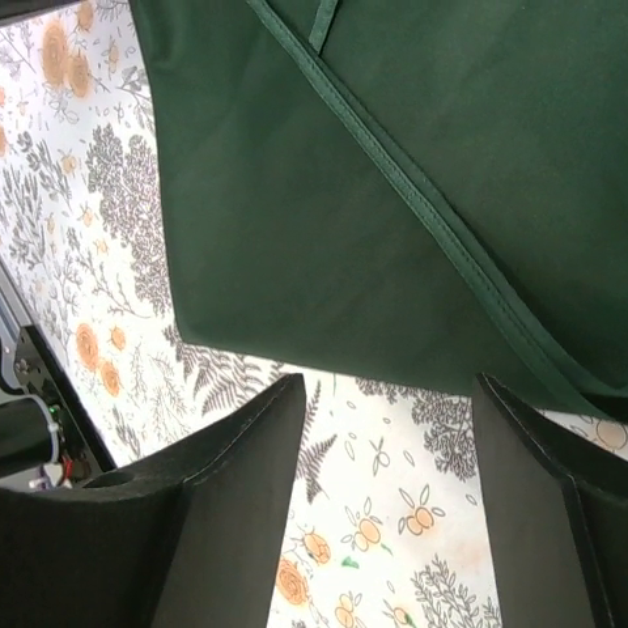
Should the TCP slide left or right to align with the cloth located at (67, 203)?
left
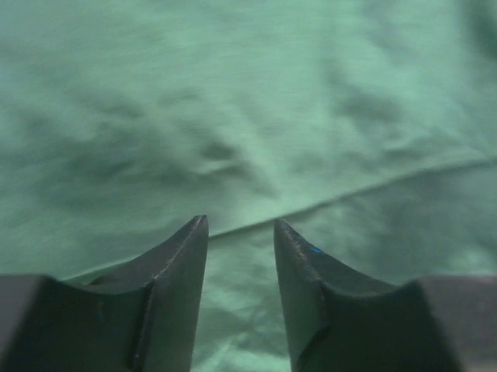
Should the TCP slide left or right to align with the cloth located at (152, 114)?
left
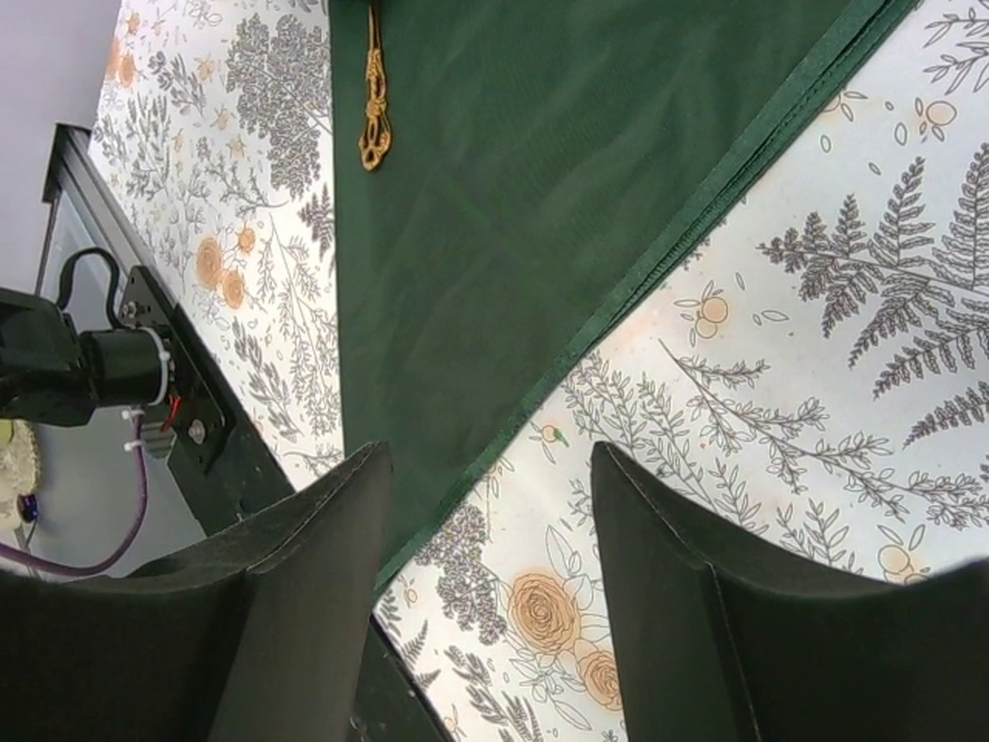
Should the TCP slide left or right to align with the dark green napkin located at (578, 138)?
right
